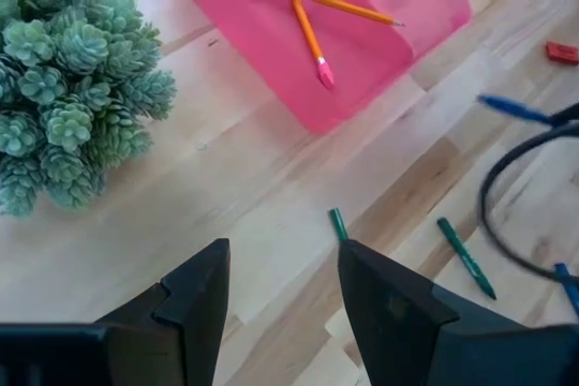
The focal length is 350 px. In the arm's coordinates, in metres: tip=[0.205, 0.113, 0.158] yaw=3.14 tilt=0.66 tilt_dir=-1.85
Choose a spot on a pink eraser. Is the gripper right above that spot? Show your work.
Pink eraser: at (324, 68)
Spot straight below the gripper: (225, 281)
Offset right in the picture ~ 0.090 m
Offset up in the picture ~ 0.202 m
Picture right, in the arm's axes = (cos(yaw), sin(yaw)) = (cos(3.14), sin(3.14)) = (-1.000, 0.002)
Picture up, in the arm's axes = (-sin(yaw), cos(yaw)) = (-0.002, -1.000)
Move = offset right * picture right + offset up * picture up = 0.090 * (-1.000, 0.002) + 0.202 * (-0.002, -1.000) = (-0.090, -0.202) m
Goal = tip + move = (0.205, 0.113) + (-0.090, -0.202) = (0.115, -0.089) m
Length of the move = sqrt((-0.090)**2 + (-0.202)**2) = 0.221 m
Lined up (within 0.02 m)? 0.221 >= 0.02, so no
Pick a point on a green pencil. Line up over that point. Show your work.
Green pencil: at (443, 223)
Spot straight below the gripper: (225, 281)
Offset right in the picture ~ 0.206 m
Offset up in the picture ~ 0.055 m
Picture right, in the arm's axes = (cos(yaw), sin(yaw)) = (cos(3.14), sin(3.14)) = (-1.000, 0.002)
Picture up, in the arm's axes = (-sin(yaw), cos(yaw)) = (-0.002, -1.000)
Move = offset right * picture right + offset up * picture up = 0.206 * (-1.000, 0.002) + 0.055 * (-0.002, -1.000) = (-0.206, -0.055) m
Goal = tip + move = (0.205, 0.113) + (-0.206, -0.055) = (-0.001, 0.058) m
Length of the move = sqrt((-0.206)**2 + (-0.055)**2) = 0.213 m
Already lined up (within 0.02 m)? 0.213 >= 0.02, so no
